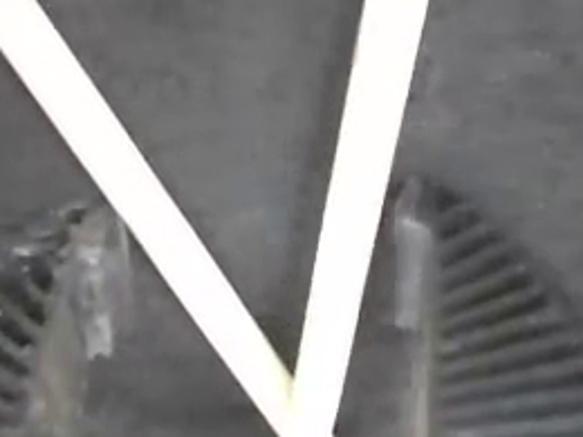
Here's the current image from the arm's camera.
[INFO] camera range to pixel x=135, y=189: 12 cm
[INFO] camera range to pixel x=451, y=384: 10 cm
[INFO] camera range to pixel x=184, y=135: 12 cm
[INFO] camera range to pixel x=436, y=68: 12 cm
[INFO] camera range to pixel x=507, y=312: 10 cm
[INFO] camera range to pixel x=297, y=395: 14 cm
